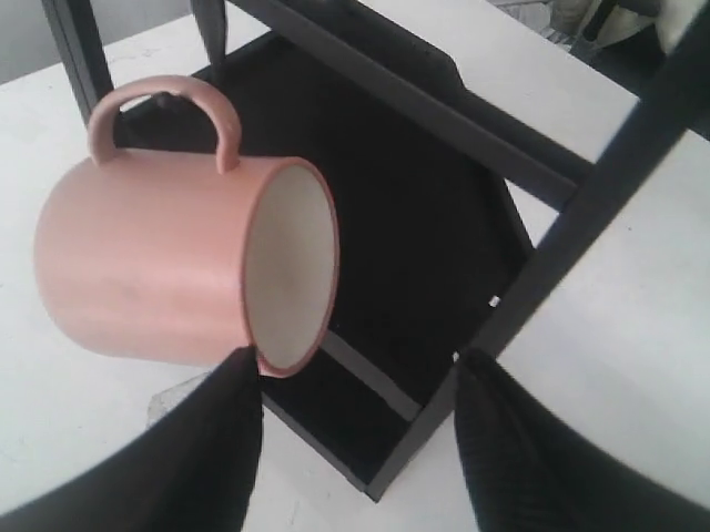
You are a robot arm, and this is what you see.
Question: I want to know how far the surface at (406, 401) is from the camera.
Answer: 24.6 centimetres

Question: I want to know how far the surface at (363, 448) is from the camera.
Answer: 38.7 centimetres

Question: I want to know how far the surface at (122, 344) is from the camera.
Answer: 20.4 centimetres

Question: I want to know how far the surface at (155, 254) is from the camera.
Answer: 18.5 centimetres

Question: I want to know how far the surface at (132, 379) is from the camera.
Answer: 41.1 centimetres

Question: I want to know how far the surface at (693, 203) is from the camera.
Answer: 61.8 centimetres

